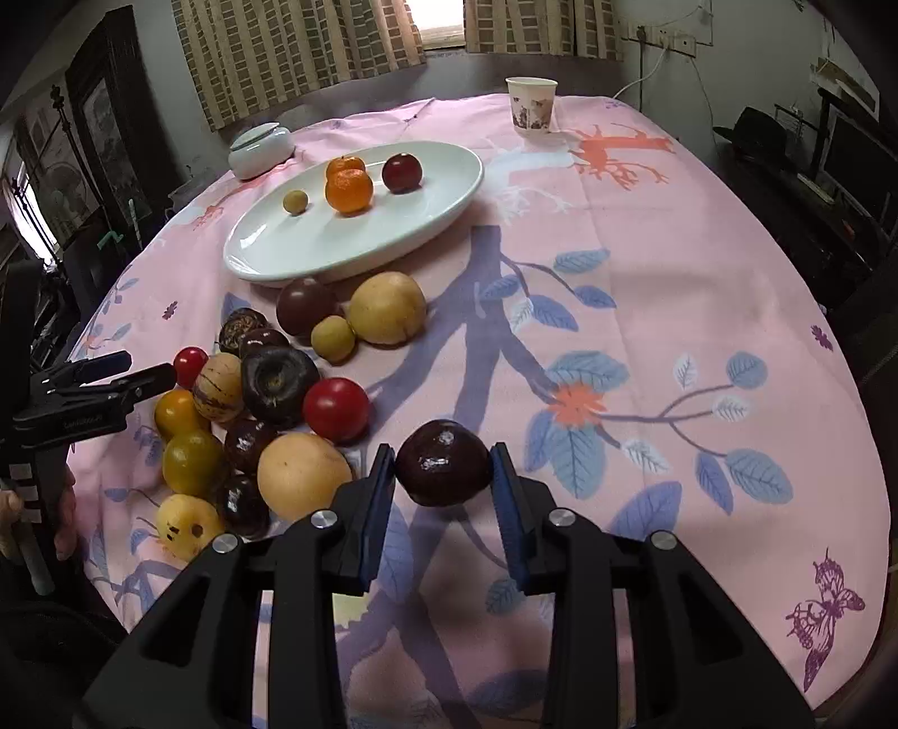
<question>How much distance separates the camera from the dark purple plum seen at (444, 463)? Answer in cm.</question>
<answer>approximately 11.0 centimetres</answer>
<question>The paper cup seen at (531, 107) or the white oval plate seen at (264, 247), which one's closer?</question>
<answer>the white oval plate</answer>
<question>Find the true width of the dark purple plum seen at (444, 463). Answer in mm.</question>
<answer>approximately 31 millimetres</answer>
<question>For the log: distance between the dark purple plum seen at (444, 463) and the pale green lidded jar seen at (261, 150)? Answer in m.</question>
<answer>approximately 0.659 metres</answer>
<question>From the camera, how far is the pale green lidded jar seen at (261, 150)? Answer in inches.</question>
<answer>approximately 18.9 inches</answer>
